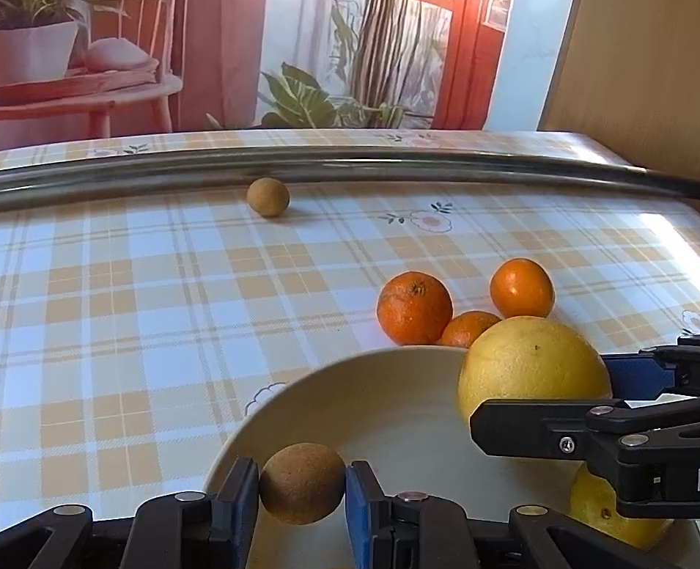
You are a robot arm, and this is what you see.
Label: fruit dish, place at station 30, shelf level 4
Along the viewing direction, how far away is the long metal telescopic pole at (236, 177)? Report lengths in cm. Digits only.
37.7

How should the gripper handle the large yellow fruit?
Hold it gently but firmly around its sides so it is neither bruised nor dropped.

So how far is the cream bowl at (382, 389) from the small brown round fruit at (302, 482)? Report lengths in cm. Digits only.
9.1

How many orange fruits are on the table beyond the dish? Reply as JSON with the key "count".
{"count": 3}

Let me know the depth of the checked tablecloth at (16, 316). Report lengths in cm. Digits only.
24.7

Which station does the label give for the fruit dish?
The label says the fruit dish goes at station 30.

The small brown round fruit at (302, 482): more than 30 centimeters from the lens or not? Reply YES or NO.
NO

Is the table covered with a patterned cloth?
Yes, it is.

